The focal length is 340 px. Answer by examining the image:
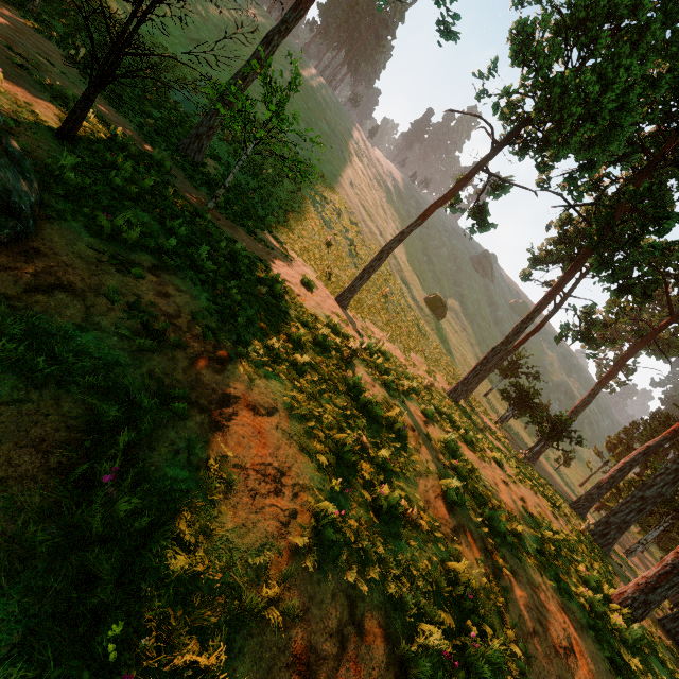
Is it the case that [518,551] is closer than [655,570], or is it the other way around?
[518,551]

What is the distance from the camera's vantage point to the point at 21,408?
10.2 ft

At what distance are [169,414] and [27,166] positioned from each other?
4.19 metres

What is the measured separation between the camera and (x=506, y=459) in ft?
55.1

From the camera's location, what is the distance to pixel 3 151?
14.5 ft

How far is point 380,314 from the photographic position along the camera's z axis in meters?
26.0

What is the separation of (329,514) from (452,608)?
103 inches

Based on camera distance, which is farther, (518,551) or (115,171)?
(518,551)

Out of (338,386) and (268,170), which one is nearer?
(338,386)

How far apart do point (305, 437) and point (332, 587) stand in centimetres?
211

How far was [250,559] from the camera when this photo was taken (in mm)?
3645

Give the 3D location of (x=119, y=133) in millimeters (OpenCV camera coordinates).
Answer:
(-6256, -5864, 9648)

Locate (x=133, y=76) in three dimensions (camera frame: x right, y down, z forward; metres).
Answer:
(-4.00, -5.09, 6.59)

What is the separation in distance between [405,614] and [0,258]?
6713 millimetres

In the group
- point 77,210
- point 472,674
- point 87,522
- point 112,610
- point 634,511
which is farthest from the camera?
point 634,511

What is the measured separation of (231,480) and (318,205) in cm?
2993

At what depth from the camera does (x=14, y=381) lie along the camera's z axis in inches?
127

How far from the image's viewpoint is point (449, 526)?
6715mm

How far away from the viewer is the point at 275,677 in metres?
3.24

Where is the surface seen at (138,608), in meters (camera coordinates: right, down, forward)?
(-1.61, 2.15, 2.72)

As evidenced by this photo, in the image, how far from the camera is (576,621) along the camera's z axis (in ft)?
23.6

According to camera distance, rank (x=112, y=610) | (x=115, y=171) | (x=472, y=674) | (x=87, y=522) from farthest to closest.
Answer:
(x=115, y=171), (x=472, y=674), (x=87, y=522), (x=112, y=610)

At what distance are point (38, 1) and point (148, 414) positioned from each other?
69.7 feet
